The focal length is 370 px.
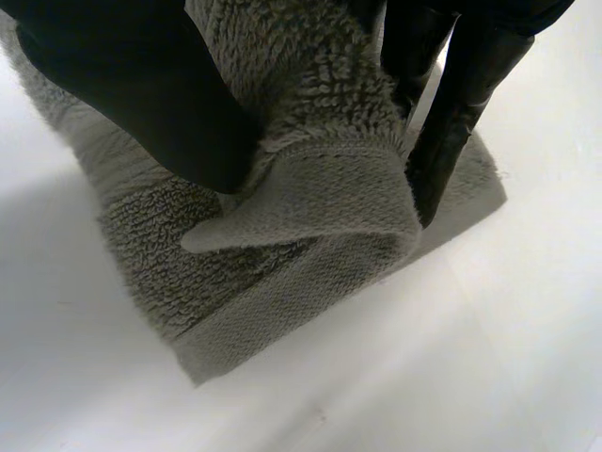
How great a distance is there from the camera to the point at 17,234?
0.456ft

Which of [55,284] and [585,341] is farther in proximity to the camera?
[585,341]

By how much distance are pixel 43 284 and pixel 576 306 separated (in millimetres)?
302

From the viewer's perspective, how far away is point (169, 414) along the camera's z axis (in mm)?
147

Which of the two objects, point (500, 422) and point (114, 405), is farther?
point (500, 422)

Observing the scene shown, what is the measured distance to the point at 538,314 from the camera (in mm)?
229

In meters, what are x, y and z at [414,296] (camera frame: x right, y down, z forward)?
(0.062, 0.039, 0.197)

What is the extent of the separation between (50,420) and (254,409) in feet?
0.250

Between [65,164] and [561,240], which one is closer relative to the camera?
[65,164]

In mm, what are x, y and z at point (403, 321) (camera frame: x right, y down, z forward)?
(55, 51, 192)

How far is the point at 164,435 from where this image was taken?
0.477ft

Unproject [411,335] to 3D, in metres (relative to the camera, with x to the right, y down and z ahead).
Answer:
(0.059, 0.059, 0.192)

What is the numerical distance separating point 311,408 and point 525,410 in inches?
5.35

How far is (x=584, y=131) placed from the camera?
29.7cm

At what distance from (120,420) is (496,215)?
0.750ft

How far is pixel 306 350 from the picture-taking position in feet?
0.553

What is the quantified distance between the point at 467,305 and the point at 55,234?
20.6 cm

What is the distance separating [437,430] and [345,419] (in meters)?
0.056

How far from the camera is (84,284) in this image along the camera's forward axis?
145mm

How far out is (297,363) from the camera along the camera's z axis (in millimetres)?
167

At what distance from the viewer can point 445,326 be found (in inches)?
7.90
